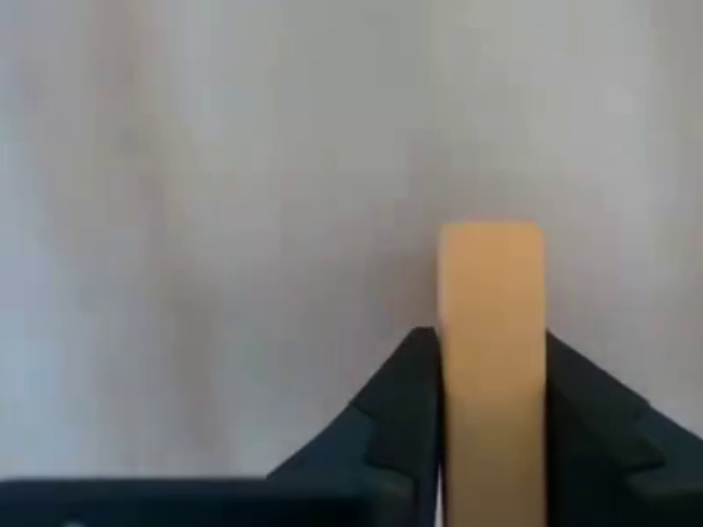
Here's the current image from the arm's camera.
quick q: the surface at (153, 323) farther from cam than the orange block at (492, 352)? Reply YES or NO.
YES
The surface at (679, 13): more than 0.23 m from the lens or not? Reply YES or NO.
NO
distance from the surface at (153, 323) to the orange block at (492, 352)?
0.072 m
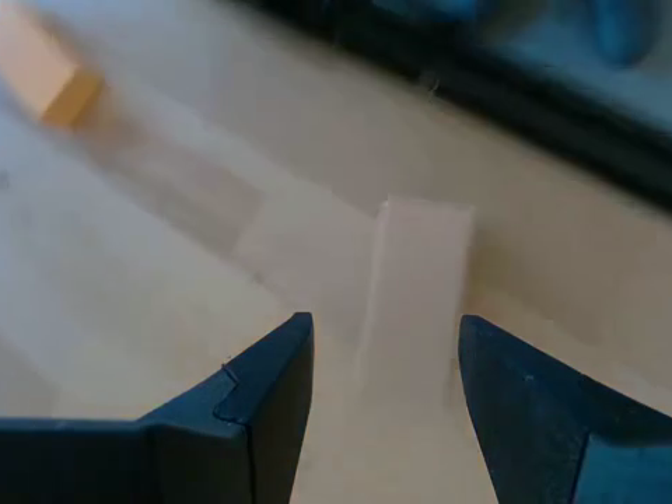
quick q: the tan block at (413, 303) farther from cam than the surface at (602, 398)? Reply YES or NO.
YES
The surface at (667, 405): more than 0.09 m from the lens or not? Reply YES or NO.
YES
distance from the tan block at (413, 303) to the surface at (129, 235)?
0.141 m
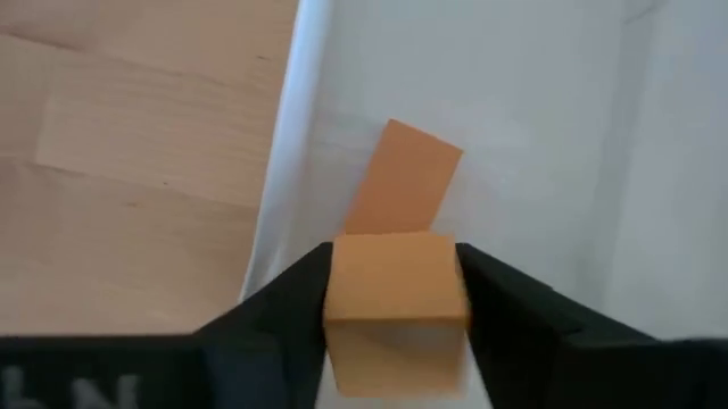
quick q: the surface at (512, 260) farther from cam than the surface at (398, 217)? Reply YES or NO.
YES
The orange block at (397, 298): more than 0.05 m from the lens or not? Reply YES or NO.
YES
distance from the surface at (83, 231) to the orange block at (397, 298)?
0.147 m
